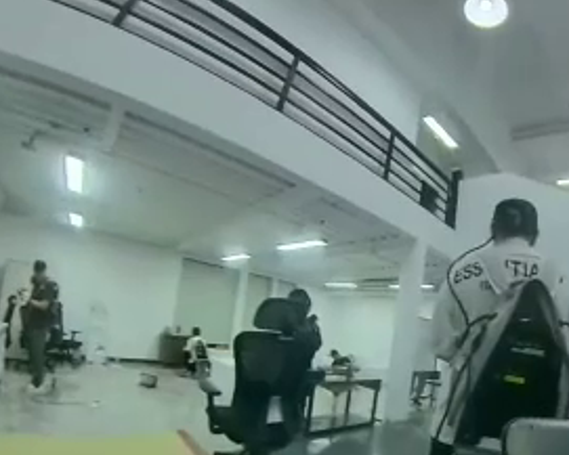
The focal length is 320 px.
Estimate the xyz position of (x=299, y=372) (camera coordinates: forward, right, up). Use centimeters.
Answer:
(162.6, 4.7, -77.2)

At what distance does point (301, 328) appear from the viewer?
165.6 centimetres

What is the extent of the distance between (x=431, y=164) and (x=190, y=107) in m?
3.03

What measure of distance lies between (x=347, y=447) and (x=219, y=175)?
2.81m

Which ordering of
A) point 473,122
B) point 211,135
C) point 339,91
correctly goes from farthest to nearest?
1. point 473,122
2. point 339,91
3. point 211,135

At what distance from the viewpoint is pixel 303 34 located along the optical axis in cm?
311.9

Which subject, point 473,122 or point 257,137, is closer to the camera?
point 257,137

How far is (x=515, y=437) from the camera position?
0.286 ft

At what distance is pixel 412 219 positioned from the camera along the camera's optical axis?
11.301ft

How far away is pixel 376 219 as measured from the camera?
10.497ft

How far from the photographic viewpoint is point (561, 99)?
13.706 feet

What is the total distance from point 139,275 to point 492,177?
570.1 centimetres

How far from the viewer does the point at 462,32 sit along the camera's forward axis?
3.96 m

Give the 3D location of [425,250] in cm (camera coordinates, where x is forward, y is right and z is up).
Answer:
(354.2, 163.7, -22.1)

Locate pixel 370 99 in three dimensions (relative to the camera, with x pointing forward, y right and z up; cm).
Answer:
(361.0, 89.2, 149.2)

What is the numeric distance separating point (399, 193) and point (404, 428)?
2.59m

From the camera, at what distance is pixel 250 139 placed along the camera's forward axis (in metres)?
2.47

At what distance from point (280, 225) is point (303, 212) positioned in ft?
1.88

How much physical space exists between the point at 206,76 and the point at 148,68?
1.296 feet

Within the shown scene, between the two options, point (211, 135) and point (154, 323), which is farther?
point (154, 323)

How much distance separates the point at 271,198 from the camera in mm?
3652

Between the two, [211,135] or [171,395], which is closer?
[211,135]

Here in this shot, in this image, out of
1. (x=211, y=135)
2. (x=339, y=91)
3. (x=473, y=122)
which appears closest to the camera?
(x=211, y=135)
